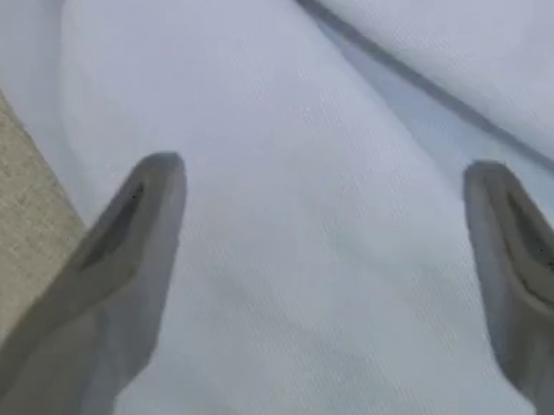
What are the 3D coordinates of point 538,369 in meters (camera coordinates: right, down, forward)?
(0.029, 0.018, 0.080)

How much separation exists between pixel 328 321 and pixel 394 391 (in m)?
0.02

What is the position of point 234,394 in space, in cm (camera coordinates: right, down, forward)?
(-0.9, 4.1, 16.4)

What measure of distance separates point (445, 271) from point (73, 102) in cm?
8.9

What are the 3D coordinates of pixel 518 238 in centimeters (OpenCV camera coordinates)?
(3.0, 0.4, 8.8)

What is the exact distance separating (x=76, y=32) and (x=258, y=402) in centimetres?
9.1

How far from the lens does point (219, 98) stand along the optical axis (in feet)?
0.50

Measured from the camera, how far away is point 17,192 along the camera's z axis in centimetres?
17.4

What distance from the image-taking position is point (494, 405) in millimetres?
158

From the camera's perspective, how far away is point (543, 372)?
3.10 inches

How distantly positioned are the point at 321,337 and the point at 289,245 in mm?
21

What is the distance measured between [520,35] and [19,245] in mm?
126

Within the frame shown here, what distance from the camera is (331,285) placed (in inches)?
6.08

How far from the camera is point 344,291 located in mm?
154

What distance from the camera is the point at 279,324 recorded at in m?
0.16

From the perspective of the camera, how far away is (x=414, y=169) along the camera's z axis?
0.489 ft

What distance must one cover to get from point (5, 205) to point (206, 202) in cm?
5.4

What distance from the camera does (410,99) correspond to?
159mm
